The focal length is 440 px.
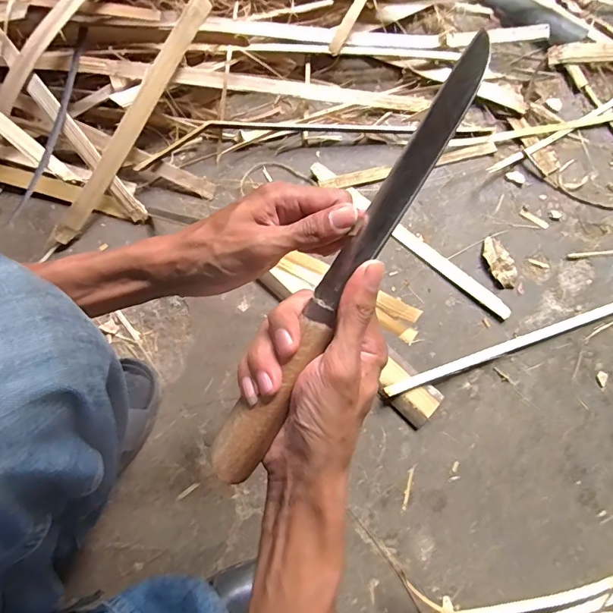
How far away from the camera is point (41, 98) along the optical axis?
572mm

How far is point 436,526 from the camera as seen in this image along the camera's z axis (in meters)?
0.53

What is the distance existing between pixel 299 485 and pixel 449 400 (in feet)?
1.19

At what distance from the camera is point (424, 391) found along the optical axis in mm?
553

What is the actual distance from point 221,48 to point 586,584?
0.83 m

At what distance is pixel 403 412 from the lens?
55.1 cm

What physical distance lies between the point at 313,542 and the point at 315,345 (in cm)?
11.3

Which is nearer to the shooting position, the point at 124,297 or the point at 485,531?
the point at 124,297

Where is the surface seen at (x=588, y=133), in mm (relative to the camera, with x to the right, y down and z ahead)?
(408, -250, 632)

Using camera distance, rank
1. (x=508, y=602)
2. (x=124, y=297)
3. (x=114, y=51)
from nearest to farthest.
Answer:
(x=124, y=297), (x=508, y=602), (x=114, y=51)

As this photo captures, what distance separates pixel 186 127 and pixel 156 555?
1.838 feet

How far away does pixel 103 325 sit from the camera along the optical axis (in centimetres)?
57.9

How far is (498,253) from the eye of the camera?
599mm

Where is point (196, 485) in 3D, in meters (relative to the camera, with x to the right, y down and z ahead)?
(-0.135, 0.222, 0.539)

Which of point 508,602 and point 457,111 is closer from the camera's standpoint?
point 457,111

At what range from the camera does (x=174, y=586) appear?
392mm

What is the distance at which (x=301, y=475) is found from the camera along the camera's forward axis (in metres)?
0.25

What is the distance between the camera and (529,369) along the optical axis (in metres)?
0.57

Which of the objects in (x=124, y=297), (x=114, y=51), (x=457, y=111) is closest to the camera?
(x=457, y=111)

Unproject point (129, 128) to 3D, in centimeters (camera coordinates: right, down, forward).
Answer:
(-22.7, -22.8, 55.9)

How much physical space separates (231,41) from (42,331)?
0.54 metres

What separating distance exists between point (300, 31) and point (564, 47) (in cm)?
38.7

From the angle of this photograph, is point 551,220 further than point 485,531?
Yes
